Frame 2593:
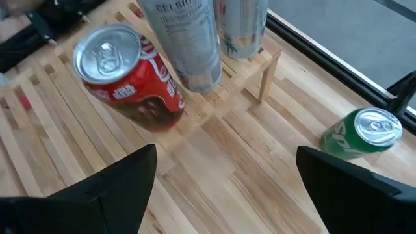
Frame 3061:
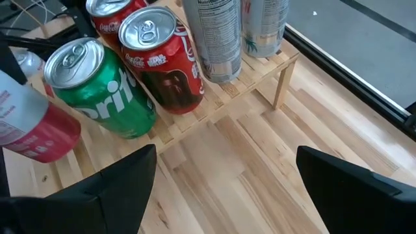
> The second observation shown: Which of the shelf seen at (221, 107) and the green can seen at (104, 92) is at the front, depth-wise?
The green can
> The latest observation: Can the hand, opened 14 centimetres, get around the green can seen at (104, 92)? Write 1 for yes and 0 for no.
1
